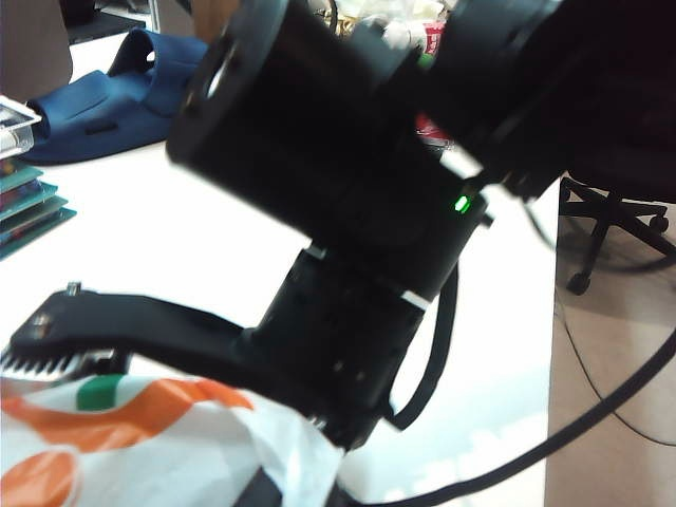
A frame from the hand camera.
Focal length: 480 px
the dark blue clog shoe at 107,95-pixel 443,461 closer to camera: Pixel 443,461.
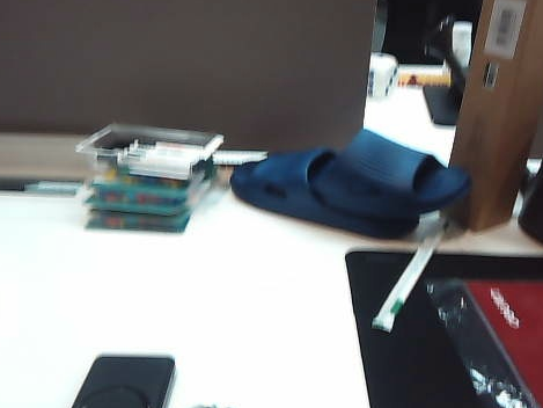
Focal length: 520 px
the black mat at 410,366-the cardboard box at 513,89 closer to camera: The black mat.
